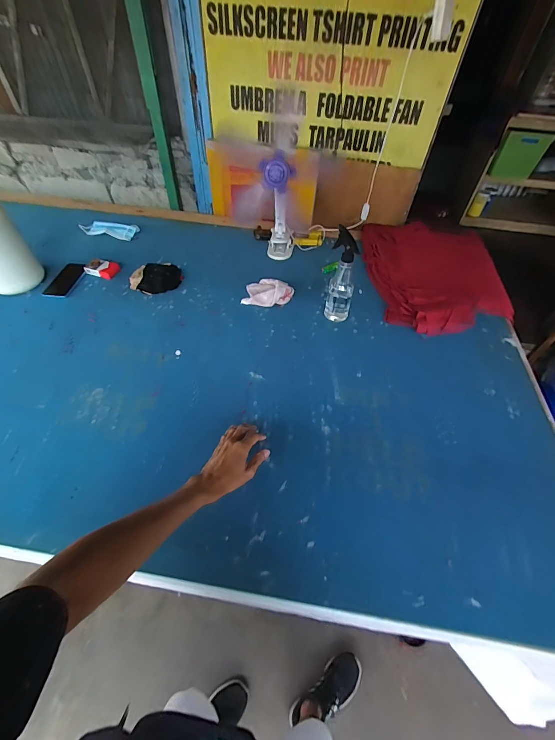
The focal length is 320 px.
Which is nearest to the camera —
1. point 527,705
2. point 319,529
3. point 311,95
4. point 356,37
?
point 319,529

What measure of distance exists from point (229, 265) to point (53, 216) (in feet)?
2.35

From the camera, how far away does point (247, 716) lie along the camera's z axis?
1.02m

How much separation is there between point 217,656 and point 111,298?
1.27 meters

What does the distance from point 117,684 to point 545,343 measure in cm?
238.9

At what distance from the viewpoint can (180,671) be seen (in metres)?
1.09

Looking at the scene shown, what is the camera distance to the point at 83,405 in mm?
731

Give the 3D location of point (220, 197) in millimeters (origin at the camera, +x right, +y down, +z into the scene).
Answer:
(-236, -719, 1327)

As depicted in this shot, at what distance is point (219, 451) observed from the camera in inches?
23.48

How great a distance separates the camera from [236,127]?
1.18 m

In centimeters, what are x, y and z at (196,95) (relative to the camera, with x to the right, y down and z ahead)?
(-29.4, -100.0, 116.1)

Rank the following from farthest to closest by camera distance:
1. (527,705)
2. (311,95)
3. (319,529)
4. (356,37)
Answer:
(311,95)
(356,37)
(527,705)
(319,529)

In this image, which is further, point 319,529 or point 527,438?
point 527,438

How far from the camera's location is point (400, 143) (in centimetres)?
114.7

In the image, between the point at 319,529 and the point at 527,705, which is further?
the point at 527,705

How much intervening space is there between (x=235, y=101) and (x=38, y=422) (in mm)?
1207

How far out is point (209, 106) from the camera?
1.16m

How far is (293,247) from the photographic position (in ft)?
3.78

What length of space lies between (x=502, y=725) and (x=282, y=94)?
220.4cm

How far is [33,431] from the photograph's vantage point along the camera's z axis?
0.69 metres

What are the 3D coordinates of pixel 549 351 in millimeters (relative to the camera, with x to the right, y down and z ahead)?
(1460, -101, 1711)

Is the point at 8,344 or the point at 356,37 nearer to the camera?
the point at 8,344

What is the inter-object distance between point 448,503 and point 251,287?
75.1 centimetres
